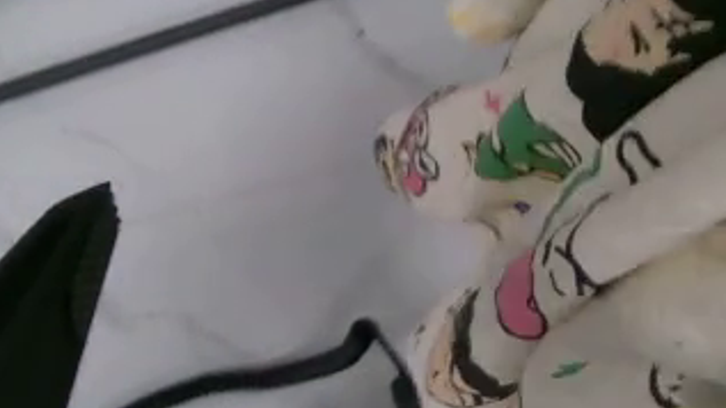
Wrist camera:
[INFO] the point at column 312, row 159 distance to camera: 784 millimeters
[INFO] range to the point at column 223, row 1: 830 millimeters
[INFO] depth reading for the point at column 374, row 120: 797 millimeters
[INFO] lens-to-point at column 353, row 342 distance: 720 millimeters
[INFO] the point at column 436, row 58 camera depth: 824 millimeters
